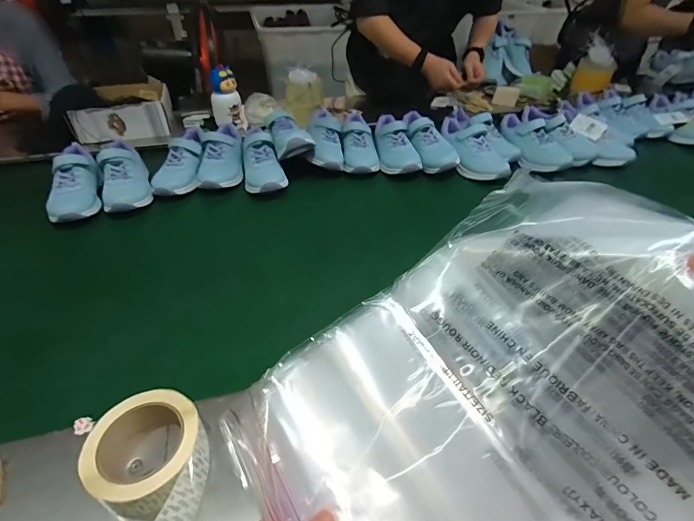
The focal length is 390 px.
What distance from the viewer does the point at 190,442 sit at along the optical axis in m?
0.391

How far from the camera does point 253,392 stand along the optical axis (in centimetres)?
35.5

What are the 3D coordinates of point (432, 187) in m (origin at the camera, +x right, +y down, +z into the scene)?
(0.206, -0.176, 0.931)

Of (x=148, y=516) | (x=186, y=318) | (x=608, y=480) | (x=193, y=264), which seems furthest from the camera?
(x=193, y=264)

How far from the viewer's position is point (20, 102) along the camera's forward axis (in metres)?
1.114

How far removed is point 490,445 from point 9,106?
4.708 ft

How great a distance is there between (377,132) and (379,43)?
28.9cm

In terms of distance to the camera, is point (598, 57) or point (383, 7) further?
point (598, 57)

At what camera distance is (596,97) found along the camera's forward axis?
122.2cm

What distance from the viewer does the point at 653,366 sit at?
256 millimetres

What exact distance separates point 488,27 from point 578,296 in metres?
1.182

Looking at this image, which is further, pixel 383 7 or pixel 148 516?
pixel 383 7

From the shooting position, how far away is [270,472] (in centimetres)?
32.2

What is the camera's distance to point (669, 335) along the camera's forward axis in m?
0.251

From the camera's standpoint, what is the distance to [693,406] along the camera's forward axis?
24.3cm

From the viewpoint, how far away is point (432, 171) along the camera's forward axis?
0.905m

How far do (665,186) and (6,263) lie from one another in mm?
1614

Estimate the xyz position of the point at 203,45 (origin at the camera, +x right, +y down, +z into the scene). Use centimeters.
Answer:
(-45.7, -68.5, 123.5)

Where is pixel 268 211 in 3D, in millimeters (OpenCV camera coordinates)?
(-183, -114, 908)

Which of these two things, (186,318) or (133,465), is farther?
(186,318)

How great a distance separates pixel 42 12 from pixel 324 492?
2172 mm

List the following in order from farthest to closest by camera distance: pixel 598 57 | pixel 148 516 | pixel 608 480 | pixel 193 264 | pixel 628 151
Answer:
pixel 598 57
pixel 628 151
pixel 193 264
pixel 148 516
pixel 608 480

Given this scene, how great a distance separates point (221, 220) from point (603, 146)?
936 millimetres
